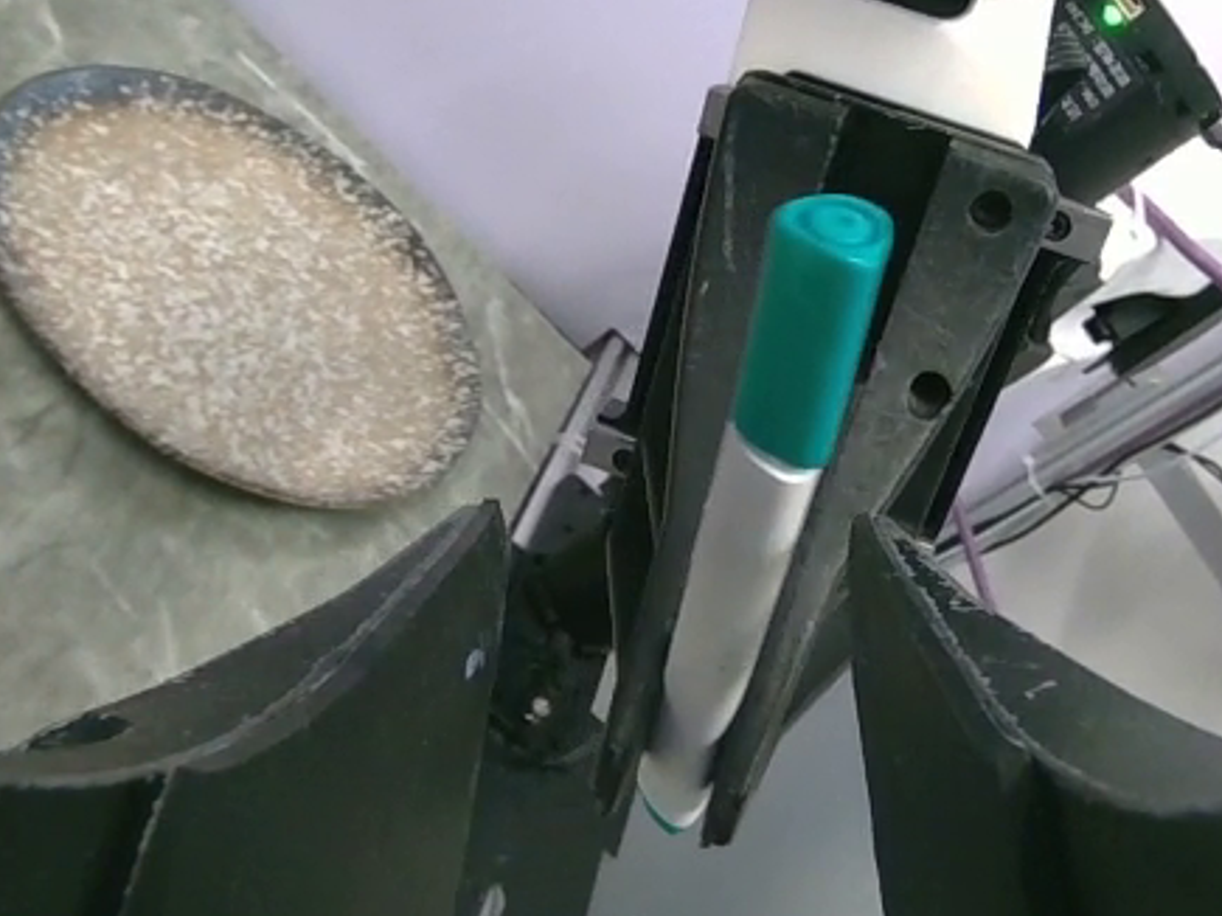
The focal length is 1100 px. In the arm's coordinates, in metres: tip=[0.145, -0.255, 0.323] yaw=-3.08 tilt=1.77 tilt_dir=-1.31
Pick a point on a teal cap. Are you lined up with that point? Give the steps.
Teal cap: pixel (816, 327)
Spot straight below the gripper: (677, 534)
Error right in the picture ≈ -0.017 m, after correcting for the viewing angle (in raw pixels, the point is right of the landing spot)
Error up in the picture ≈ -0.011 m, after correcting for the viewing angle (in raw pixels, the point is above the landing spot)
Picture right, in the arm's axes = (cos(yaw), sin(yaw)) = (cos(-3.08), sin(-3.08)) = (-0.998, -0.062)
Picture up, in the arm's axes = (-sin(yaw), cos(yaw)) = (0.062, -0.998)
Move = error right · picture right + error up · picture up = -0.017 · (-0.998, -0.062) + (-0.011) · (0.062, -0.998) = (0.016, 0.012) m
New position = tip + move = (0.145, -0.255) + (0.016, 0.012) = (0.161, -0.243) m
Distance to move = √(0.016² + 0.012²) = 0.02000 m
Lined up (within 0.02 m)? 0.02000 ≥ 0.02, so no
